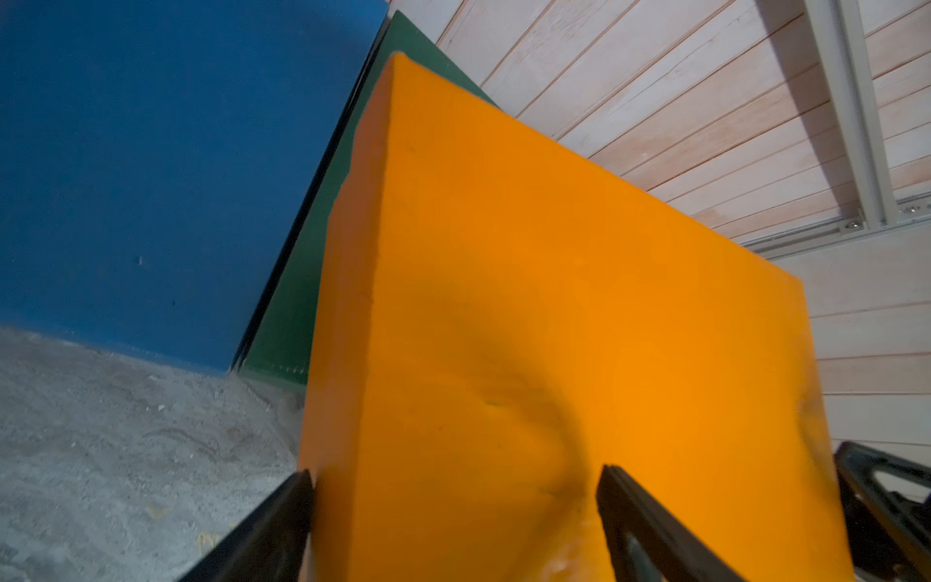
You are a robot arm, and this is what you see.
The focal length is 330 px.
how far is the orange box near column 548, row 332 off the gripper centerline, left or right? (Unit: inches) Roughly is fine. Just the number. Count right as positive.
+1
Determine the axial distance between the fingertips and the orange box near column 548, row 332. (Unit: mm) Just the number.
22
